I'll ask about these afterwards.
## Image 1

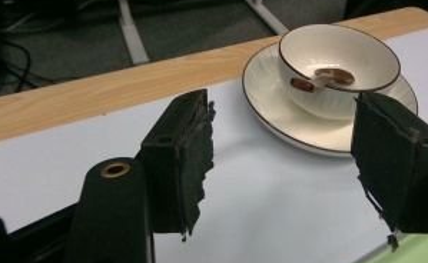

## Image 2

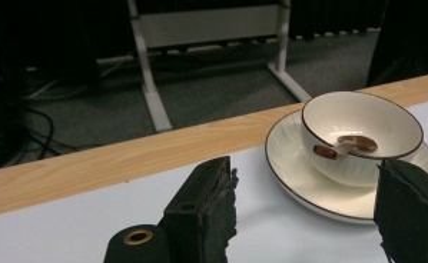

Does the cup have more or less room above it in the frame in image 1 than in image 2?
less
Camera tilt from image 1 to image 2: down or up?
up
